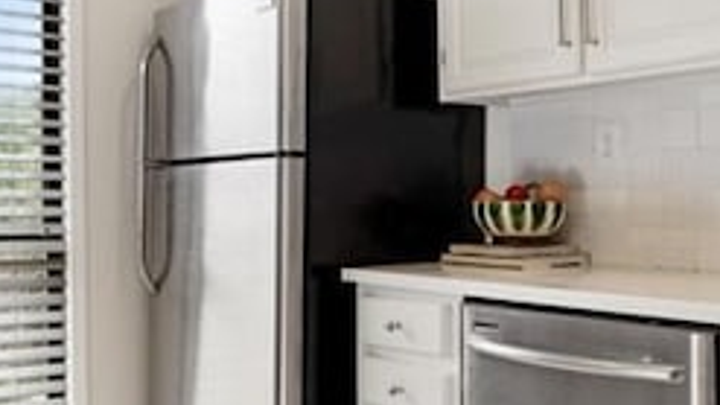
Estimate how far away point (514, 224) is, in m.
2.516
